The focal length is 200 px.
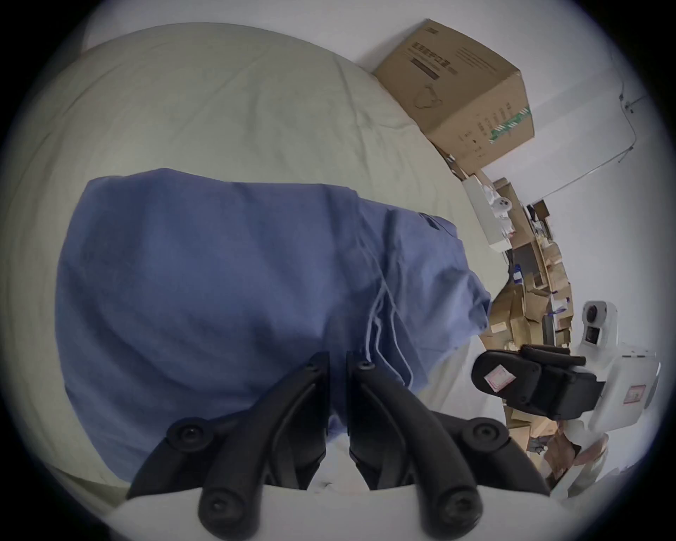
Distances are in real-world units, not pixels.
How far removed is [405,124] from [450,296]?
22.11 inches

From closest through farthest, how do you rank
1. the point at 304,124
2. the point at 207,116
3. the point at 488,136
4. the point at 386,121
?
the point at 207,116
the point at 304,124
the point at 386,121
the point at 488,136

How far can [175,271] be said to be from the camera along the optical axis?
8.9 centimetres

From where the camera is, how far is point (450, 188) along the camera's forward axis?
46.6 centimetres

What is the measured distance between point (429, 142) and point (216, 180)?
725 mm

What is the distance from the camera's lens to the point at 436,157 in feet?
1.71

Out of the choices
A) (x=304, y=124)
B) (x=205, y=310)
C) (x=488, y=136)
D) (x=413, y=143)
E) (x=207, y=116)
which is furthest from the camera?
(x=488, y=136)

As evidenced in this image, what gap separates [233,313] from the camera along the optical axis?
4.07 inches

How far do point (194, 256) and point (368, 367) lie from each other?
0.11 m

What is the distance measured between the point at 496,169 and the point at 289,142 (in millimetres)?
2537

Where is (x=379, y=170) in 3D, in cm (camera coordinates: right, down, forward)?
(6.0, -14.7, 26.3)

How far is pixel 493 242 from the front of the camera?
0.55 meters

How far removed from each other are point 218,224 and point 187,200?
3.0 centimetres

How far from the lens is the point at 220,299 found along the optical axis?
10.1 cm

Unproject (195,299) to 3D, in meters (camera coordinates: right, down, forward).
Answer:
(-0.080, 0.016, 0.093)

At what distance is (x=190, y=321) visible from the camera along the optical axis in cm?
8.9

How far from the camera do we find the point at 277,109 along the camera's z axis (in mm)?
190

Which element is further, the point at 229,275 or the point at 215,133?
the point at 215,133

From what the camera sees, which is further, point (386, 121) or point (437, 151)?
point (437, 151)

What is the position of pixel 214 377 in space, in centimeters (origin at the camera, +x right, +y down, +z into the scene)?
(-6.9, 5.9, 8.8)

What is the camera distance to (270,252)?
0.12m

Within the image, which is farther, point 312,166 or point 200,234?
point 312,166

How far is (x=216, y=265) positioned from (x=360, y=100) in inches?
18.77
